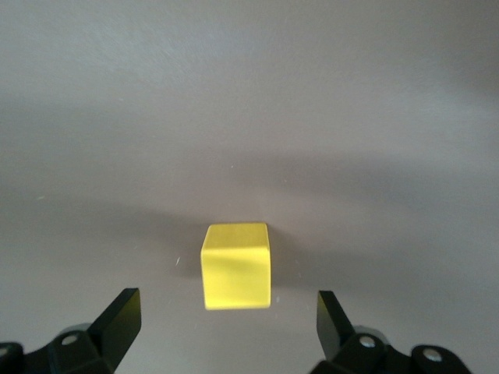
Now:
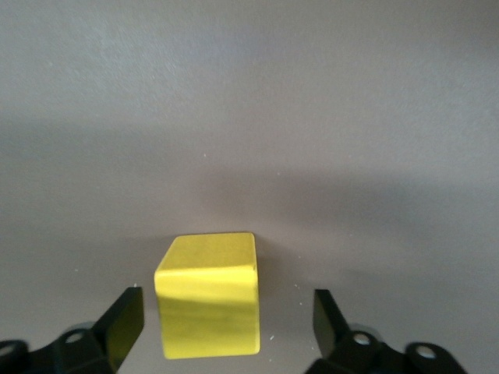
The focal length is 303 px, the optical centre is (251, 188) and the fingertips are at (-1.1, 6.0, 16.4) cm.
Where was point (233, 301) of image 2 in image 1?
[253, 270]
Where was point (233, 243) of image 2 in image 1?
[252, 230]
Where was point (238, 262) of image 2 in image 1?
[257, 243]
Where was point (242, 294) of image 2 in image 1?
[259, 265]
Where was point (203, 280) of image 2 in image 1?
[233, 256]
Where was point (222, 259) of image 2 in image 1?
[246, 242]
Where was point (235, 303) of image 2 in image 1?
[254, 271]
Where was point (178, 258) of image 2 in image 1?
[215, 241]
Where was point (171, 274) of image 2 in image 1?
[211, 252]
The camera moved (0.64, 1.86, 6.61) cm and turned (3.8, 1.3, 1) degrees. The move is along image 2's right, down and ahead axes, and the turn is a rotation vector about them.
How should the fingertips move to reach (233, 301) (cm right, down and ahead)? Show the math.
Match in image 1: (253, 270)
Lens distortion: small
With the camera's turn undone = (253, 270) rotated by (-3.8, -1.3, -1) degrees = (248, 292)
Disparity in x = 248 − 233 = 15 px
Pixels from centre = 248 − 251 = -3 px
Depth = (focal length × move right − pixels from centre × move ahead) ÷ disparity = (303 × 0.64 − (-3) × 6.61) ÷ 15 = (193.92 − (-19.83)) ÷ 15 = 213.75 ÷ 15 = 14.2 cm
Right of the camera = (x − centre x) × depth ÷ focal length = (233 − 251) × 14.2 ÷ 303 = -0.8 cm
Down from the camera = (y − centre y) × depth ÷ focal length = (301 − 188) × 14.2 ÷ 303 = 5.3 cm
From the fingertips = (right, down, depth) − fingertips = (-0.8, 5.3, 14.2) − (-1.1, 6.0, 16.4) = (0.3, -0.7, -2.2) cm
Between the fingers? yes
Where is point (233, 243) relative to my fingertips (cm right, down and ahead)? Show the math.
Match in image 1: (252, 230)
Lens distortion: small
With the camera's turn undone = (252, 230) rotated by (-3.8, -1.3, -1) degrees = (246, 251)
Disparity in x = 246 − 233 = 13 px
Pixels from centre = 246 − 251 = -5 px
Depth = (focal length × move right − pixels from centre × move ahead) ÷ disparity = (303 × 0.64 − (-5) × 6.61) ÷ 13 = (193.92 − (-33.05)) ÷ 13 = 226.97 ÷ 13 = 17.5 cm
Right of the camera = (x − centre x) × depth ÷ focal length = (233 − 251) × 17.5 ÷ 303 = -1.0 cm
Down from the camera = (y − centre y) × depth ÷ focal length = (243 − 188) × 17.5 ÷ 303 = 3.2 cm
From the fingertips = (right, down, depth) − fingertips = (-1.0, 3.2, 17.5) − (-1.1, 6.0, 16.4) = (0.1, -2.8, 1.1) cm
Between the fingers? no
